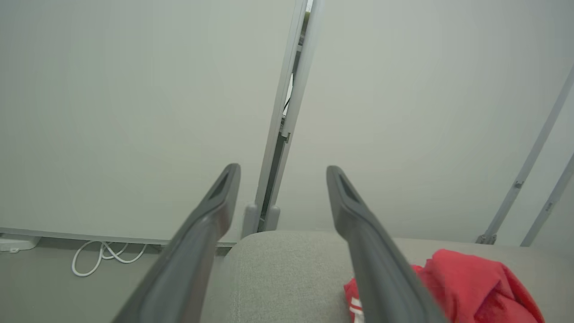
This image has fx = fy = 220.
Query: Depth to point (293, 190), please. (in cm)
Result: 77.1 centimetres.
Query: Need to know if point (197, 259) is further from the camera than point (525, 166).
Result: No.
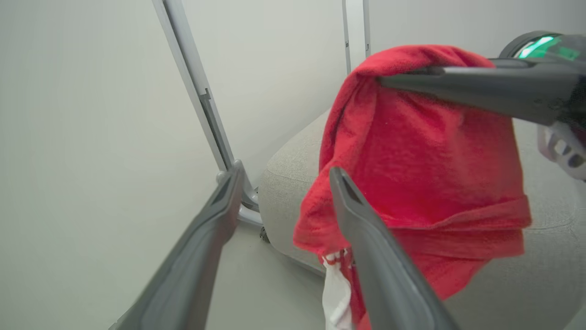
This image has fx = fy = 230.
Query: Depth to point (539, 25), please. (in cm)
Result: 80.8 centimetres.
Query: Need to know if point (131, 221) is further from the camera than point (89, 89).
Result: Yes.
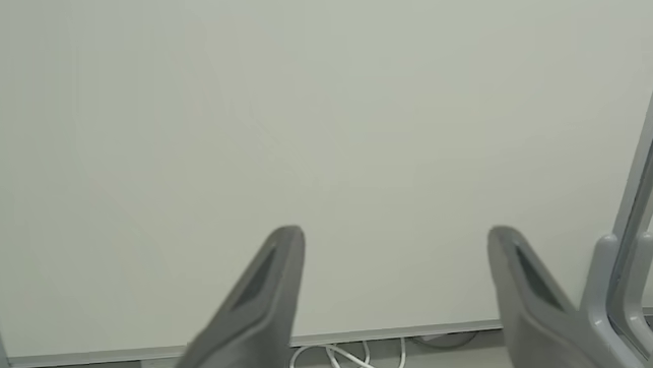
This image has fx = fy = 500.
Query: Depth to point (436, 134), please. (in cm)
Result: 70.3 centimetres.
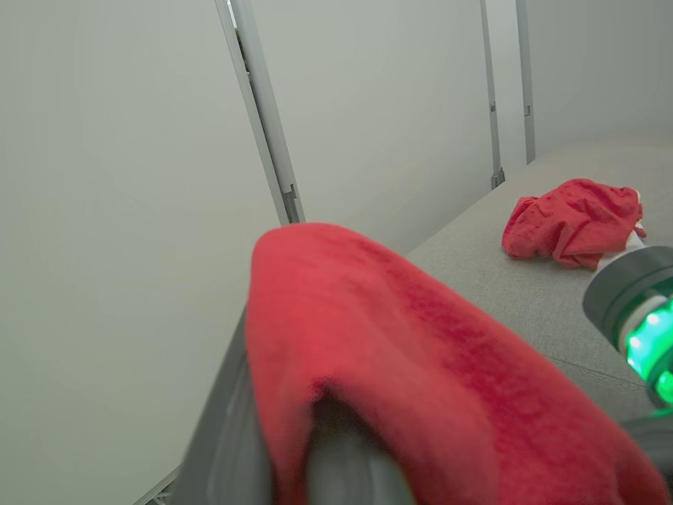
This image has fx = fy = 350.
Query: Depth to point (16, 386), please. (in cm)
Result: 46.2 centimetres.
